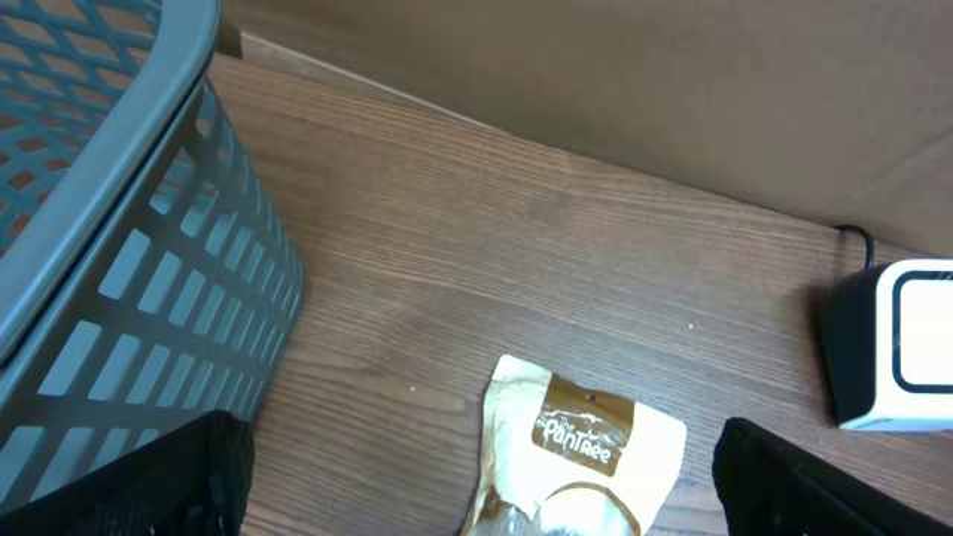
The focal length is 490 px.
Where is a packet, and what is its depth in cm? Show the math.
Pixel: (581, 453)
Edge pixels: (483, 445), (676, 477)
Span in the image = √((676 - 483)² + (477 - 445)²) = 196 px
Physical span ≈ 14.8 cm
Depth = focal length × physical span / span in the image = 490 × 14.8 / 196 = 37.0 cm
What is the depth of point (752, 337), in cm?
41.2
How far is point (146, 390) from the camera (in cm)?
21.1
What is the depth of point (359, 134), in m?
0.478
